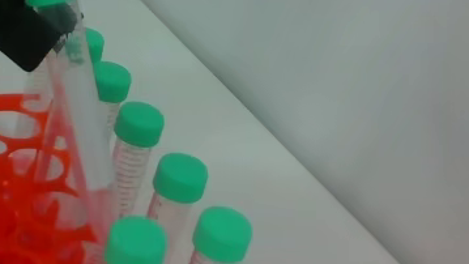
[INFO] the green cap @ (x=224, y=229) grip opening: 0.019 m
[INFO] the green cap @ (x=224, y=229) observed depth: 0.279 m
